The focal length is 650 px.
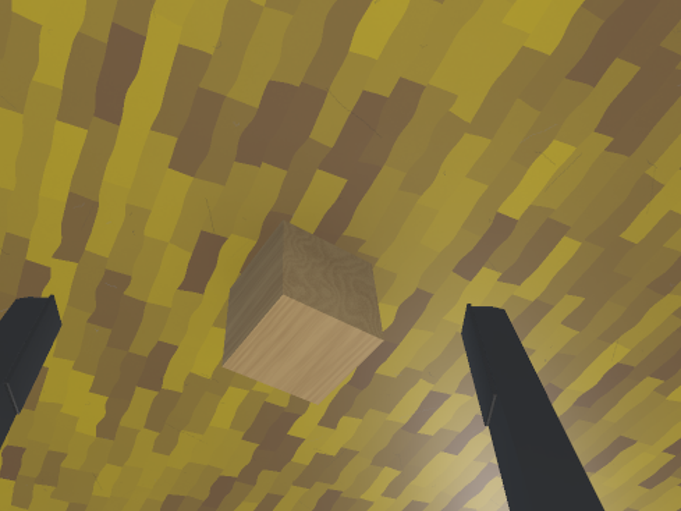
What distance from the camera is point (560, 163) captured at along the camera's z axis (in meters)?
0.20

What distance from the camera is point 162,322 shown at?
0.768 feet

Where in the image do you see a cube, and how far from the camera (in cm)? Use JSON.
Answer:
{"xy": [301, 315], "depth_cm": 18.7}

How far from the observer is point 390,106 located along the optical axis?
0.609ft

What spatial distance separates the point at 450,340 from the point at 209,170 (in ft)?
0.37

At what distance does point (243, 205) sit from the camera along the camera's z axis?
0.20 meters

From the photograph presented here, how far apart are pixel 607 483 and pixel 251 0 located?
0.28 meters

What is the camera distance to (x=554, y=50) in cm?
17.9

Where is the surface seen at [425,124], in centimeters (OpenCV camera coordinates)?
(2.5, -3.8, 19.0)

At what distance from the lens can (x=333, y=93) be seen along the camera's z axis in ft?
0.60

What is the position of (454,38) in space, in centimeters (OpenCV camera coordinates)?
(3.0, -5.8, 17.4)

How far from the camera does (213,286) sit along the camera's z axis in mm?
224

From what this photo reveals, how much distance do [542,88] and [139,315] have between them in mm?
153

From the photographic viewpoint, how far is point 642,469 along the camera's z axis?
0.31 metres
